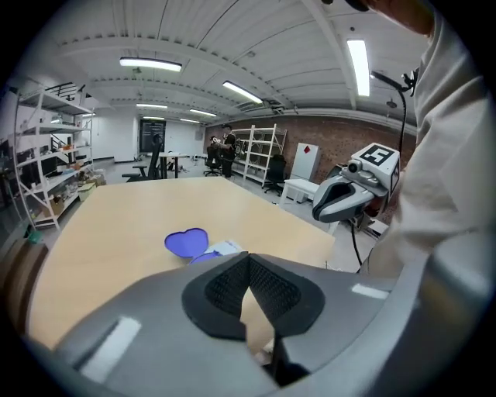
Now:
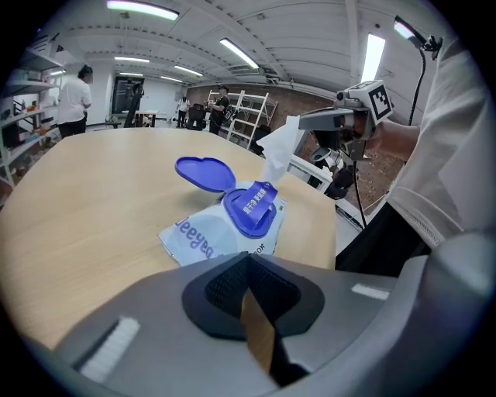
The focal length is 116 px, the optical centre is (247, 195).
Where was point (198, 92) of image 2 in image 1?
[214, 130]
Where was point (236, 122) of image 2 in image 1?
[251, 155]
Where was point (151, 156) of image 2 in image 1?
[162, 214]
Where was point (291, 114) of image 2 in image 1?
[301, 140]
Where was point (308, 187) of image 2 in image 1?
[304, 226]
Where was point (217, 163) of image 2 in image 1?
[197, 230]
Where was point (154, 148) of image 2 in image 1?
[166, 205]
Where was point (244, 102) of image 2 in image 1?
[256, 135]
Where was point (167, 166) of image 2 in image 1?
[172, 224]
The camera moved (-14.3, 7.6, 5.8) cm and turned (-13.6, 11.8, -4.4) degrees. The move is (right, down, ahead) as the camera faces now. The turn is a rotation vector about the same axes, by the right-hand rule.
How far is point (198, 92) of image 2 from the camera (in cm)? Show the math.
Same point in image 1: (214, 130)
Lens distortion: too large to triangulate
Depth ≈ 457.7 cm
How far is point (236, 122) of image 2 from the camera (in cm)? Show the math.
Same point in image 1: (251, 155)
Lens distortion: too large to triangulate
Depth ≈ 427.3 cm
